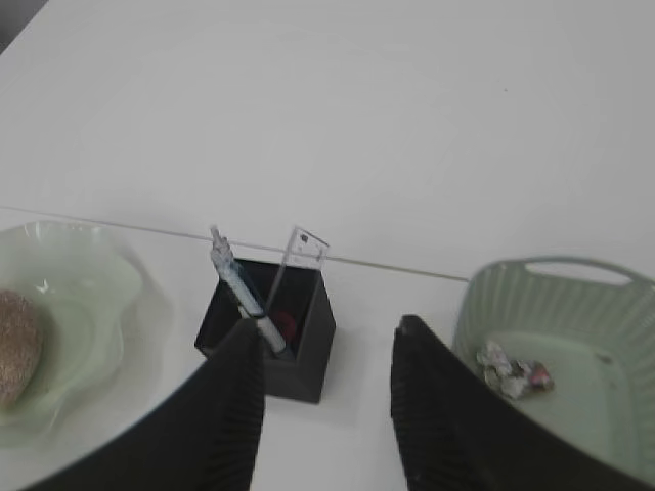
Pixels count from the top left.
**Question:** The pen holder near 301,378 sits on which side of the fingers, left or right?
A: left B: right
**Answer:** A

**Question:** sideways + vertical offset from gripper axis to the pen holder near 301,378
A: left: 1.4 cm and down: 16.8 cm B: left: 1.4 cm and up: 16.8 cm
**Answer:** A

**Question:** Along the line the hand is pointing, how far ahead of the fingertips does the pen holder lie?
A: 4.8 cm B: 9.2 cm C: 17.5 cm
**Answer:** C

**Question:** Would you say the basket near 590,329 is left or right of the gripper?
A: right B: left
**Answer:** A

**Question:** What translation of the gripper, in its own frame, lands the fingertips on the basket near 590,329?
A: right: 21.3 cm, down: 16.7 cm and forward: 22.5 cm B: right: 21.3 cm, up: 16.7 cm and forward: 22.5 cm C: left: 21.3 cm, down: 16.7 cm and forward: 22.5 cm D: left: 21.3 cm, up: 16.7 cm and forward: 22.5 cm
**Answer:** A

